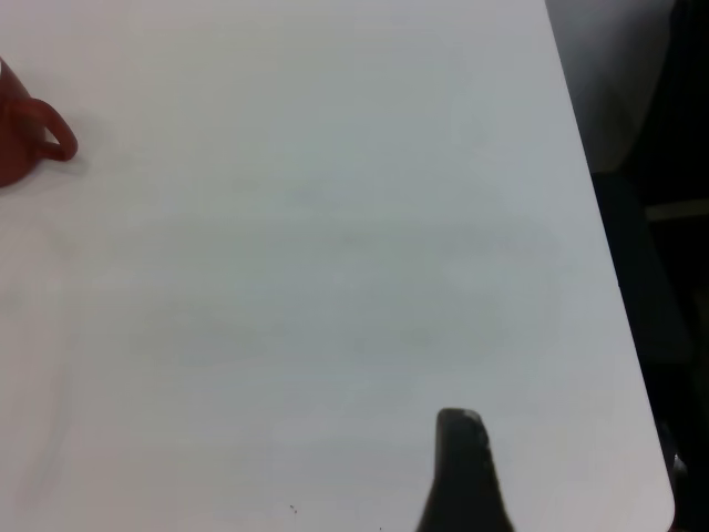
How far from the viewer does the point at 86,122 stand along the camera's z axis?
60.2 centimetres

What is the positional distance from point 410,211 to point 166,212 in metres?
0.20

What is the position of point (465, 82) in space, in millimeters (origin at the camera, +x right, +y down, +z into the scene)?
(110, -178, 637)

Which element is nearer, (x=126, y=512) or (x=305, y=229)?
(x=126, y=512)

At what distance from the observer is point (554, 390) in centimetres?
49.2

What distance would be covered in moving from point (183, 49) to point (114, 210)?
18.9cm

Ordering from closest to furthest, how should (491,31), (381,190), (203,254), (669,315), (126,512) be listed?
(126,512)
(203,254)
(381,190)
(491,31)
(669,315)

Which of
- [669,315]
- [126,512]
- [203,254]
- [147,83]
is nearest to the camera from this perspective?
[126,512]

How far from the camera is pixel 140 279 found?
1.731 feet

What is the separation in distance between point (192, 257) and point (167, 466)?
16.3 centimetres

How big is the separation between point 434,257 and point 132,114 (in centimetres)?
30.0

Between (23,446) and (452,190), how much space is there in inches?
14.98

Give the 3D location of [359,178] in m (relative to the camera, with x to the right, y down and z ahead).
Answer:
(0.009, -0.080, 0.580)

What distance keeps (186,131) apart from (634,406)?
42.8 centimetres

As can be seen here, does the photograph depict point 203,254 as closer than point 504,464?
No

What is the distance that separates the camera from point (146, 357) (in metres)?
0.50

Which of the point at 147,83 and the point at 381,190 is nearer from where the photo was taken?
the point at 381,190

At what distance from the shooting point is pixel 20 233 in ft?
1.79

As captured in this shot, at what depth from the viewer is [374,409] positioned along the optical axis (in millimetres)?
482

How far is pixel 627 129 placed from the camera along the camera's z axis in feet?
4.09

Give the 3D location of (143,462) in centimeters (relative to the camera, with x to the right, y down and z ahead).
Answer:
(-13.9, 13.0, 46.0)

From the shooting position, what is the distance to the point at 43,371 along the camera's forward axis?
48.9cm

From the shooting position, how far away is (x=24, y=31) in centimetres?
65.5
